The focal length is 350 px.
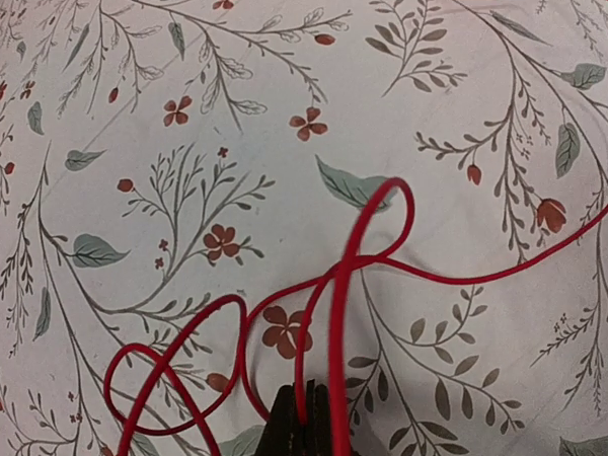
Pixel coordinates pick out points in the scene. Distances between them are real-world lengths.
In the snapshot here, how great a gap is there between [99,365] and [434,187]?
0.14 meters

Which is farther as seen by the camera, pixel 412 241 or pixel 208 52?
pixel 208 52

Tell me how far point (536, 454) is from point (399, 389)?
0.06 meters

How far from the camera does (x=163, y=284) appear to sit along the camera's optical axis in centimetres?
11.3

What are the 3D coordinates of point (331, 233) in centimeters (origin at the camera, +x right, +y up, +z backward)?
(0.9, -0.2, -10.6)

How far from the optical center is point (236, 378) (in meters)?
0.10

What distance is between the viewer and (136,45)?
0.14 m

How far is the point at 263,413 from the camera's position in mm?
98

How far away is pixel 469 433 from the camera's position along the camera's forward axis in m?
0.09

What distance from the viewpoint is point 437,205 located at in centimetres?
10.1

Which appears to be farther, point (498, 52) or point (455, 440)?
point (498, 52)

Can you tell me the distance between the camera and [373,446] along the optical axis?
91mm

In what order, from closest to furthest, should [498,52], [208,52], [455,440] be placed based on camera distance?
[455,440], [498,52], [208,52]

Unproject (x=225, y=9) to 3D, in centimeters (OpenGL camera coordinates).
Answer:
(-3.6, 10.0, -13.4)

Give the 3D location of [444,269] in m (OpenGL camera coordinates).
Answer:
(0.042, -0.012, -0.097)

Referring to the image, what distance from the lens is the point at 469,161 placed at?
0.334ft

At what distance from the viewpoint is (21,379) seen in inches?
4.65

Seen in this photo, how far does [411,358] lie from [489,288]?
0.03m

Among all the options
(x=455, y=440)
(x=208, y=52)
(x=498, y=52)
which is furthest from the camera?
(x=208, y=52)

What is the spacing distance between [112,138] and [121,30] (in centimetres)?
7.0

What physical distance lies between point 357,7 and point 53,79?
6.73 inches

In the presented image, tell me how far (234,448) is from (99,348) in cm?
6.4

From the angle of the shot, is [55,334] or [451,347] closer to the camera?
[451,347]
